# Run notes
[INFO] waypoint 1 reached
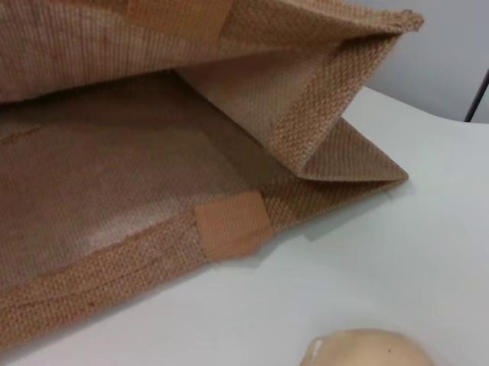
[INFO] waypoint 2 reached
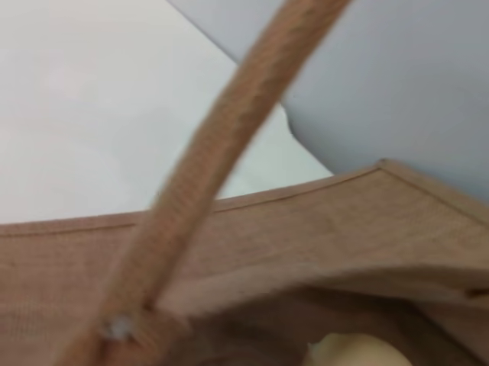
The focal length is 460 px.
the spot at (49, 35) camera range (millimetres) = 537
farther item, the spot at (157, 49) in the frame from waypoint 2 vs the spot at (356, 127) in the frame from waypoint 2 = spot at (157, 49) in the frame from waypoint 2
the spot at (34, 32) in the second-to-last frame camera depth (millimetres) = 215
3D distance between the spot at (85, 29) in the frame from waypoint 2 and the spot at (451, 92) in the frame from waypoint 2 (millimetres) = 422
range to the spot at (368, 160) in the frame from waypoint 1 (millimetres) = 261
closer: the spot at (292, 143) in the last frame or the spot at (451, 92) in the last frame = spot at (451, 92) in the last frame
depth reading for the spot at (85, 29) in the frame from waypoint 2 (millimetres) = 560
